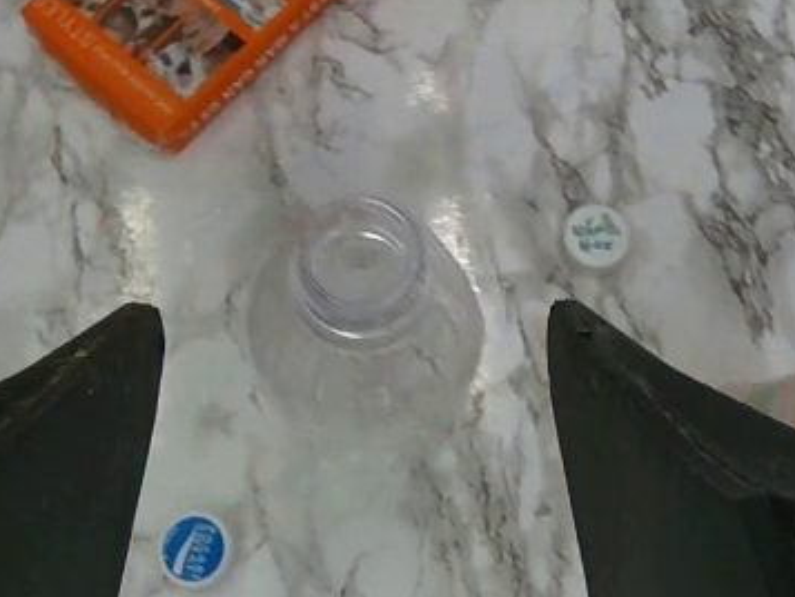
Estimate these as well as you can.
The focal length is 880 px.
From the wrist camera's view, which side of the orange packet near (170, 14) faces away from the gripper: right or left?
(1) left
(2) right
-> (1)
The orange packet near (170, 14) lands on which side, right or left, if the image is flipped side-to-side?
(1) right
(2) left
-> (1)
